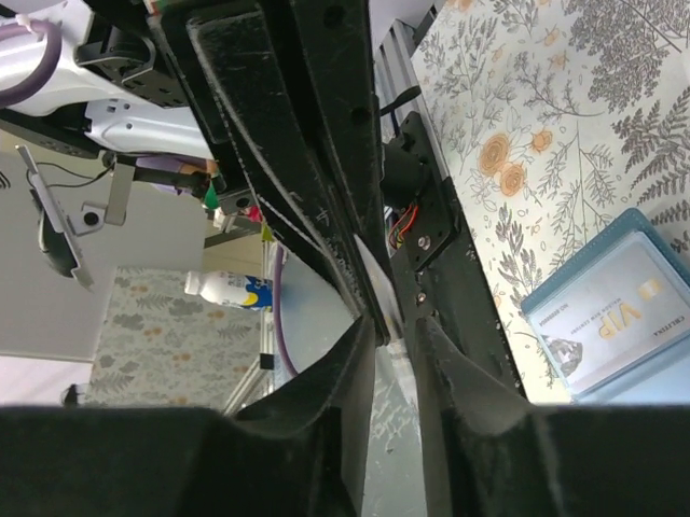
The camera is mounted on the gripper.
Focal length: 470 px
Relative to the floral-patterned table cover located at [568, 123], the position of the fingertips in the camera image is lower.
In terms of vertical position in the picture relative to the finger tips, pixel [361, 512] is further down.
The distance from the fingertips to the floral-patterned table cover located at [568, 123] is 27.3 cm.
